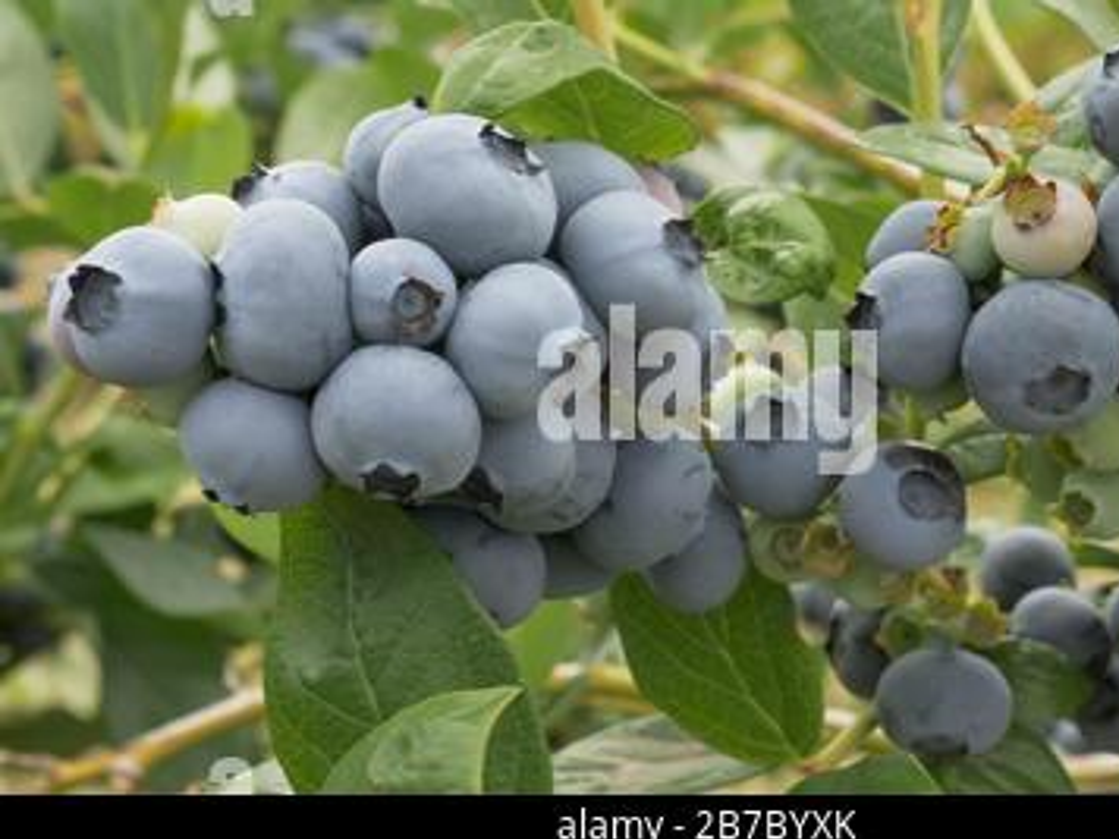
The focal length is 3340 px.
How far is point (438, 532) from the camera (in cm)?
32.5
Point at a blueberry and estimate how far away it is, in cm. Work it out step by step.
Location: (284, 296)
Edges: (284, 202), (284, 388)
Apparent size = 388 - 202 = 186 px
True size ~ 1.7 cm
Depth = focal length * true size / apparent size = 3340 * 1.7 / 186 = 30.5 cm
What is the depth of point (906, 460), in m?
0.34
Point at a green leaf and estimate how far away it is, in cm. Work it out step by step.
Location: (378, 642)
Edges: (281, 535), (517, 790)
Apparent size = sqrt((517 - 281)**2 + (790 - 535)**2) = 347 px
True size ~ 3.3 cm
Depth = focal length * true size / apparent size = 3340 * 3.3 / 347 = 31.8 cm
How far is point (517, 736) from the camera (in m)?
0.32
